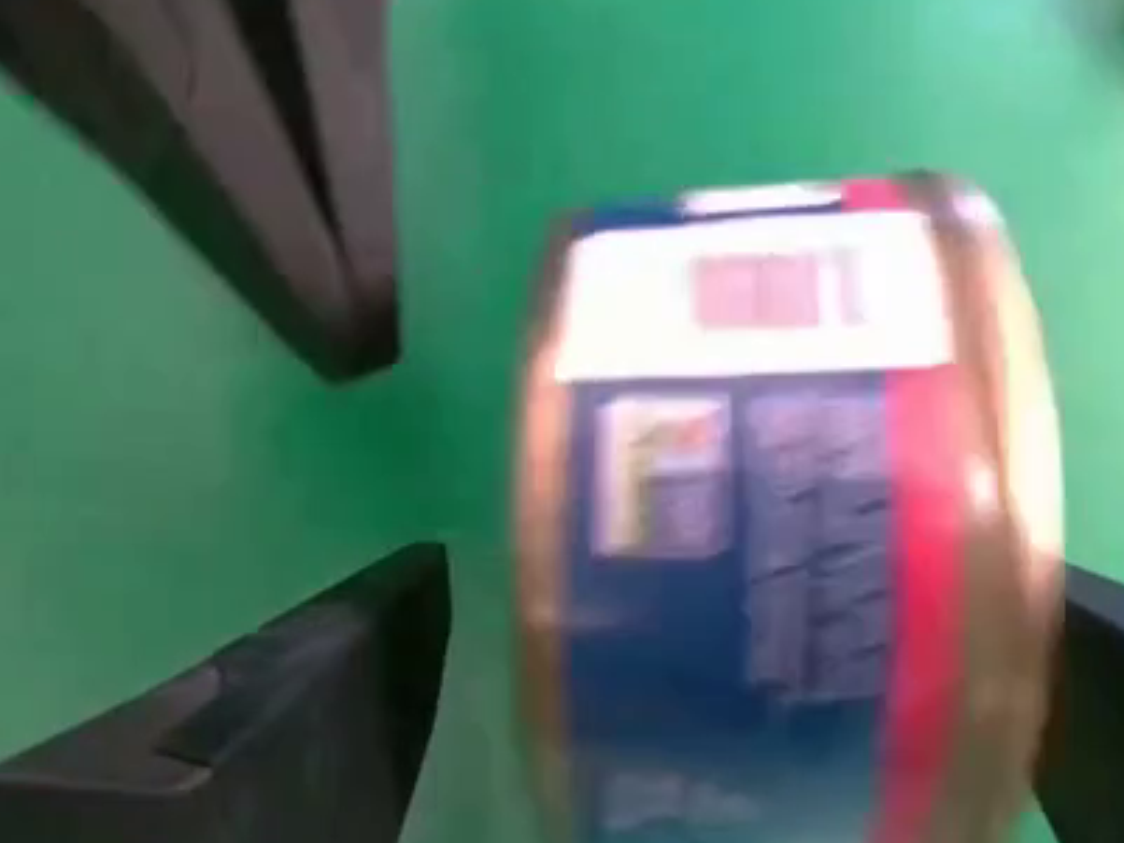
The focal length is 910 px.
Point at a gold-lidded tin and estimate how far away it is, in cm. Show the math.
Pixel: (789, 446)
Edge pixels: (517, 532), (1060, 532)
Size in the image = 1060 - 517 = 543 px
Physical size: about 4.4 cm
Depth = focal length * physical size / size in the image = 910 * 4.4 / 543 = 7.4 cm
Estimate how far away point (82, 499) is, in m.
0.16
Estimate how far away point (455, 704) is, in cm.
14.0
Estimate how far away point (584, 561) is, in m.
0.07
